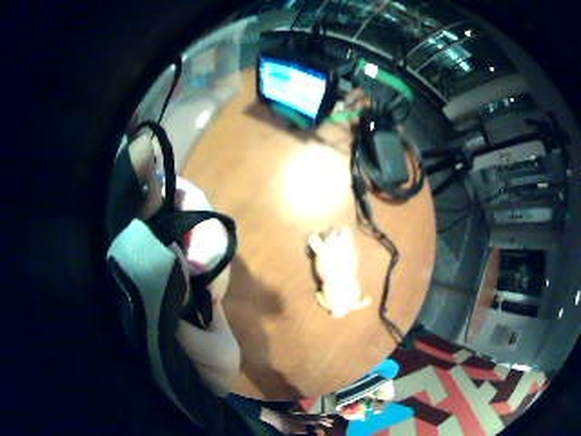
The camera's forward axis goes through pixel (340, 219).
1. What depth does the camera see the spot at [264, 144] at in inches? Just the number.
7.5
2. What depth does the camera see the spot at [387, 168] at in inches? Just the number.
9.1
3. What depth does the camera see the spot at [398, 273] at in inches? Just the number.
10.2
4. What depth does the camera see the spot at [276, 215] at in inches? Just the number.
7.5
